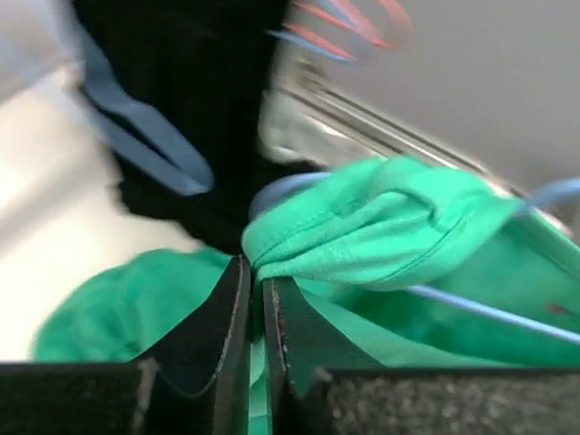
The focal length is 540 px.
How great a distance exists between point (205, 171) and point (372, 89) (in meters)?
0.349

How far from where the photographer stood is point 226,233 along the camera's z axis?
613 millimetres

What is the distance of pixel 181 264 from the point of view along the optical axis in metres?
0.555

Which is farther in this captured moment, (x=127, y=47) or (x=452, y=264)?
(x=127, y=47)

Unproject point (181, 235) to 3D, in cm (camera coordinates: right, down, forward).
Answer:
(-12.8, 2.1, 62.9)

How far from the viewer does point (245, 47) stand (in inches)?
17.56

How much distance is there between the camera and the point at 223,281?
123 millimetres

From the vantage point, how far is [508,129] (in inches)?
28.53

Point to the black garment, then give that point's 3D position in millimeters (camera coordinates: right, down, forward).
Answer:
(194, 75), at (-88, -132, 493)

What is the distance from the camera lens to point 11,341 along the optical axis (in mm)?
534

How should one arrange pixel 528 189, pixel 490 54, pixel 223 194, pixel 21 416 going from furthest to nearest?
pixel 528 189 > pixel 490 54 > pixel 223 194 > pixel 21 416

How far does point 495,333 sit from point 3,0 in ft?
2.344

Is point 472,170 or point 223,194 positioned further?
point 472,170

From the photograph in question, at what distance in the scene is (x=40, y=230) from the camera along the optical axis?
613 mm

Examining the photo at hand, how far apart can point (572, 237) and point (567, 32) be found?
0.826ft

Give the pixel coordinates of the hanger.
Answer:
[535, 327]

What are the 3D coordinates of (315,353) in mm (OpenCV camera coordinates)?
(4, 21, 83)

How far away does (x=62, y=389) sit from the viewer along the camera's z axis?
3.3 centimetres

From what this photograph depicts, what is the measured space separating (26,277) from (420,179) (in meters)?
0.541
